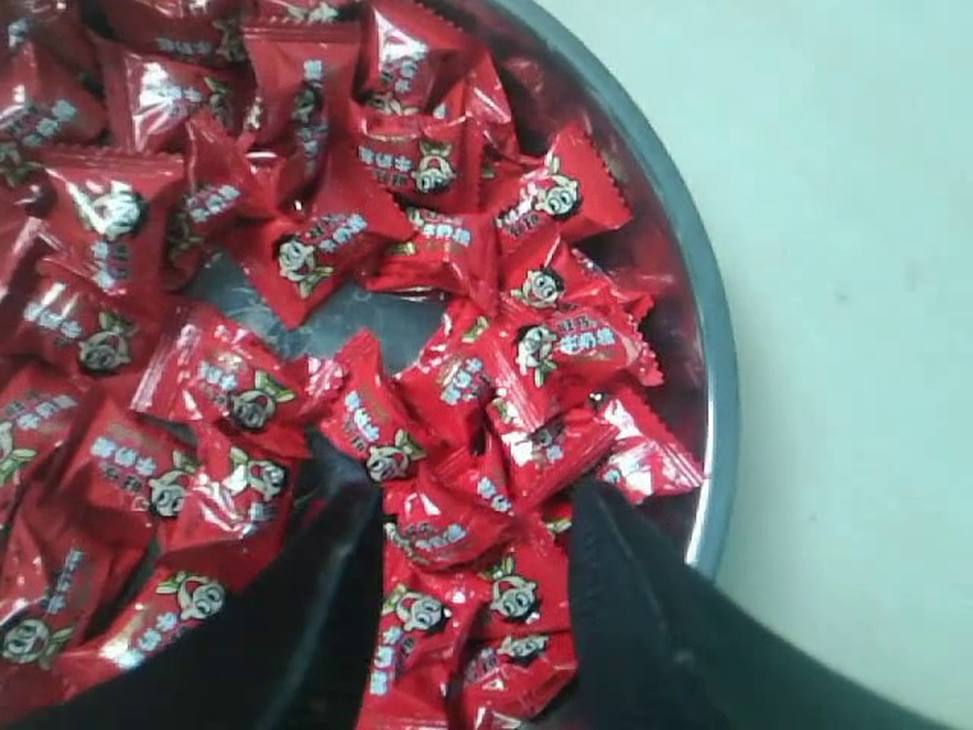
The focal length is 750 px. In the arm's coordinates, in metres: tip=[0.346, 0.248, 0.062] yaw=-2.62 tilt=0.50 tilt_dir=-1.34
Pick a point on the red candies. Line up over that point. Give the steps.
Red candies: pixel (455, 380)
Going straight down, the gripper lands at: (441, 499)
Error right in the picture ~ 0.005 m
Error up in the picture ~ 0.028 m
Picture right, in the arm's axes = (cos(yaw), sin(yaw)) = (cos(-2.62), sin(-2.62)) = (-0.867, -0.498)
Picture up, in the arm's axes = (-sin(yaw), cos(yaw)) = (0.498, -0.867)
Move = error right * picture right + error up * picture up = 0.005 * (-0.867, -0.498) + 0.028 * (0.498, -0.867) = (0.010, -0.027) m
Goal = tip + move = (0.346, 0.248) + (0.010, -0.027) = (0.356, 0.221) m
Length of the move = sqrt(0.010**2 + (-0.027)**2) = 0.029 m
Lined up to begin with (within 0.02 m)? 0.029 >= 0.02, so no
